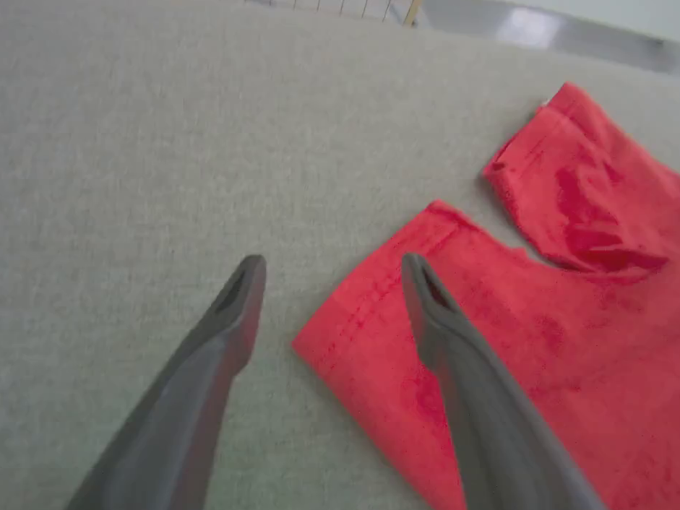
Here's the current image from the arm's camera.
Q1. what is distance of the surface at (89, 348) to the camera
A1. 12.0 cm

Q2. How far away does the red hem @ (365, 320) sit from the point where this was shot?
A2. 14.7 cm

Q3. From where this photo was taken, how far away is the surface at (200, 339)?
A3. 7.8 cm

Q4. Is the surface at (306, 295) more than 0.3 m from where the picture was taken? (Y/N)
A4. N

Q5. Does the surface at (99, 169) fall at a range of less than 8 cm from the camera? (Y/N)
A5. N

